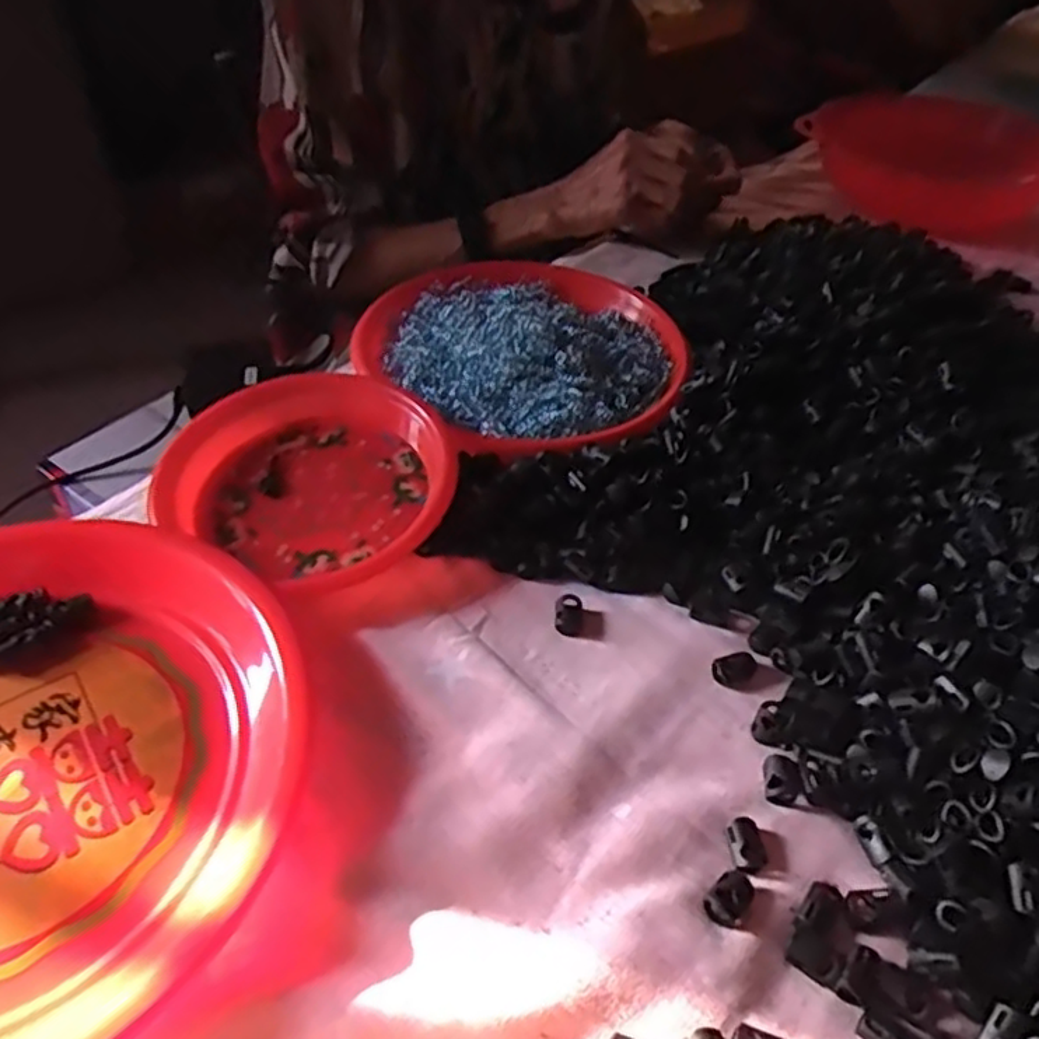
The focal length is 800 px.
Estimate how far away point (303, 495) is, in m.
0.440
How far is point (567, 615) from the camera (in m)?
0.416
